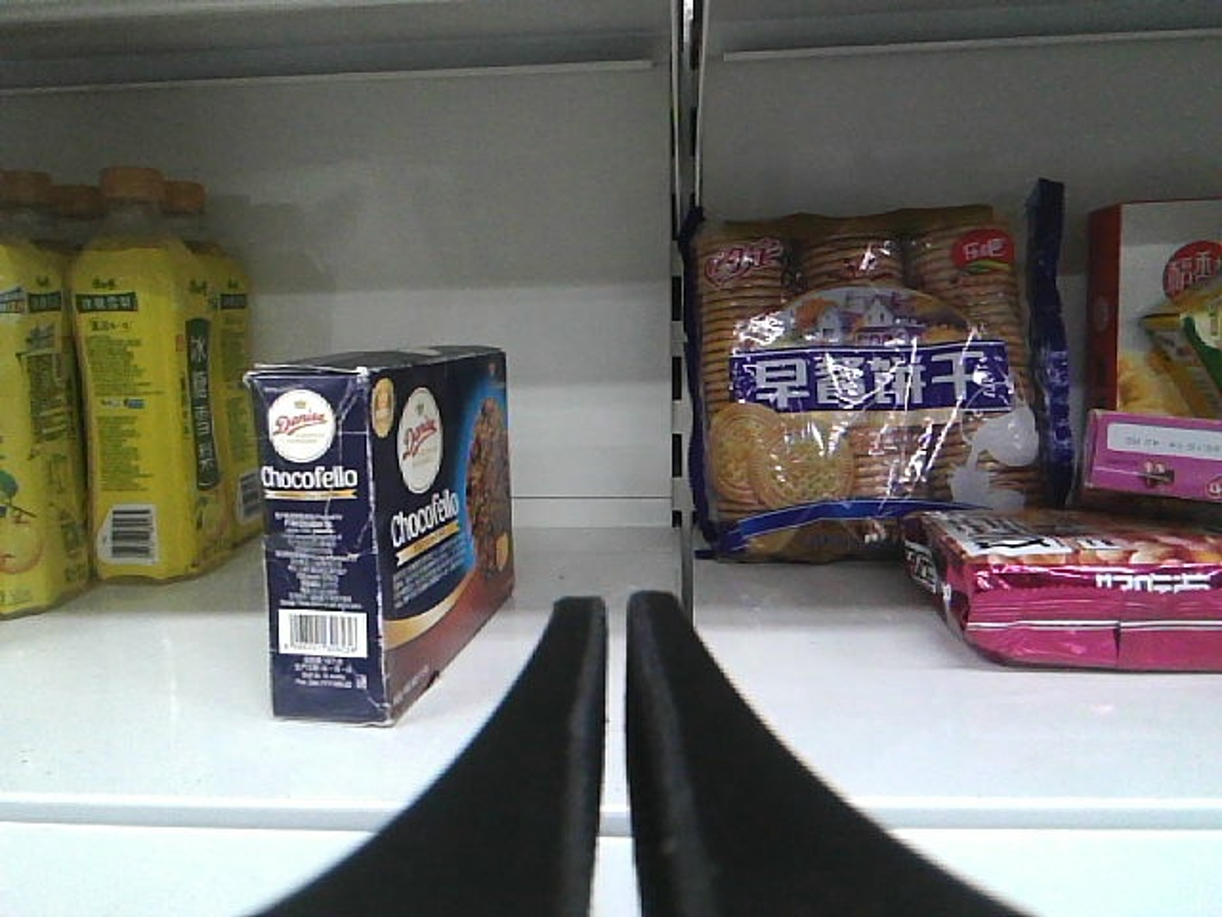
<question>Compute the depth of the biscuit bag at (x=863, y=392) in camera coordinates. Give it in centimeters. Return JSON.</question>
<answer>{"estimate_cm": 48}</answer>
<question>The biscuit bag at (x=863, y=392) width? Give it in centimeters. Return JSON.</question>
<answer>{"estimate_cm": 17}</answer>
